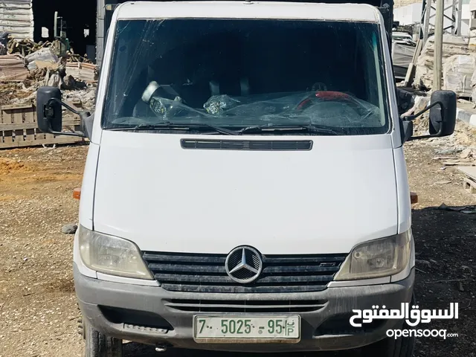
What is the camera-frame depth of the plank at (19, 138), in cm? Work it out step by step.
Edges: (19, 129), (19, 144)
Actual size across the line of sight ≈ 27.8 cm
Size in pixels = 144 - 129 = 15 px
Focal length ≈ 1180 px
Distance from the camera = focal length * actual size / size in pixels = 1180 * 27.8 / 15 = 2186.9 cm
